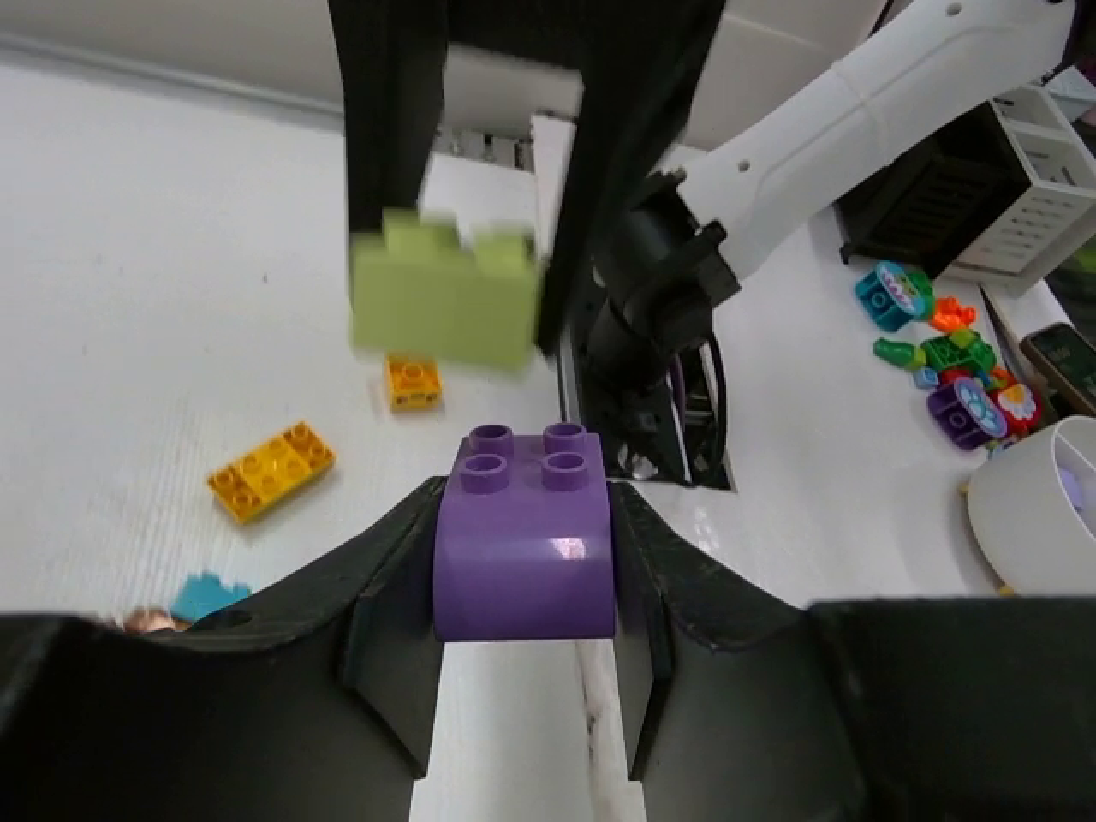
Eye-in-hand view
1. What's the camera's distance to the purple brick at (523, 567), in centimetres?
11.5 cm
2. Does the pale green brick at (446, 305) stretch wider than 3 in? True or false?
False
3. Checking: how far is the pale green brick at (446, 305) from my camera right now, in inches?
4.6 in
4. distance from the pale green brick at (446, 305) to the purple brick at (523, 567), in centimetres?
4.7 cm
